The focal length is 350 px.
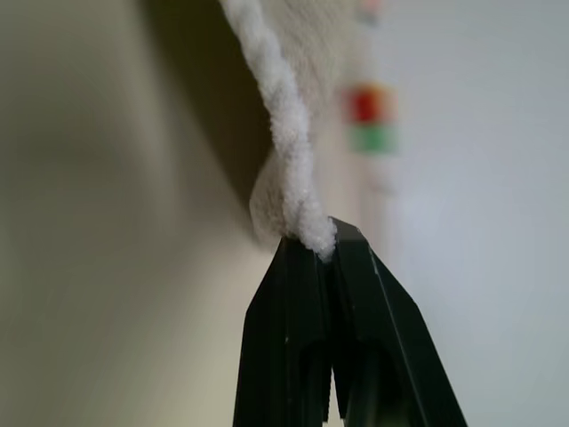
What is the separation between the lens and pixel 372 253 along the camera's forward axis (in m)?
0.07

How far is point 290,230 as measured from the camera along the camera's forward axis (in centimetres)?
7.6

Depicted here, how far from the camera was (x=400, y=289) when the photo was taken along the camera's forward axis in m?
0.07

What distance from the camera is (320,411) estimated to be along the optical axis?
0.207ft

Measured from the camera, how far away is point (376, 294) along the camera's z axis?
0.209 feet

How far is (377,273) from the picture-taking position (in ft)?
0.22

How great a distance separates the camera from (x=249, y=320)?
0.06 metres

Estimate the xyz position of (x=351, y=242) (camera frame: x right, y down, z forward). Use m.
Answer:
(0.014, 0.006, 0.072)

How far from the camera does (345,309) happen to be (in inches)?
2.48

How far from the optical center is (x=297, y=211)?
0.07m

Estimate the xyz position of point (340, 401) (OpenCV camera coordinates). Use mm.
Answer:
(11, 36, 67)
